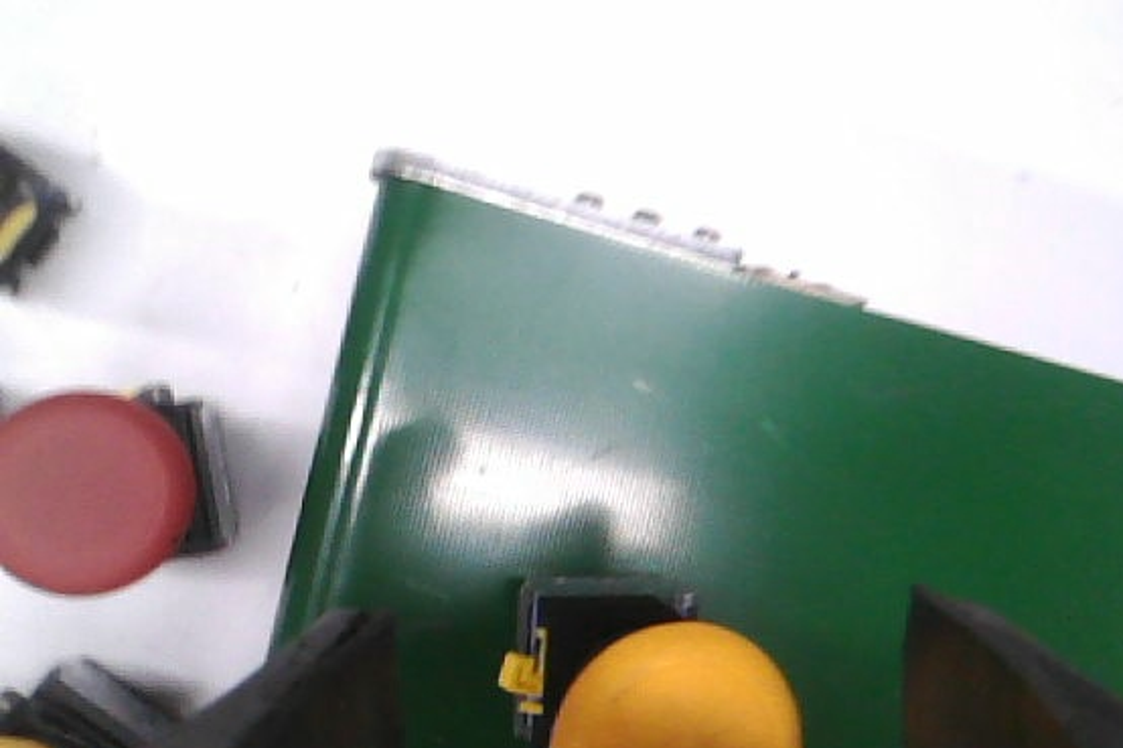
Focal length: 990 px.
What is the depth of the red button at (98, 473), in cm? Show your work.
True span ≈ 3.7 cm
Edges: (98, 394), (98, 590)
Span in pixels = 590 - 394 = 196 px
Distance = focal length × true span / span in pixels = 990 × 3.7 / 196 = 18.7 cm
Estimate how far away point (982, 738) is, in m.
0.10
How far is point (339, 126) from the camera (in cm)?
26.7
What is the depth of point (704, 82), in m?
0.29
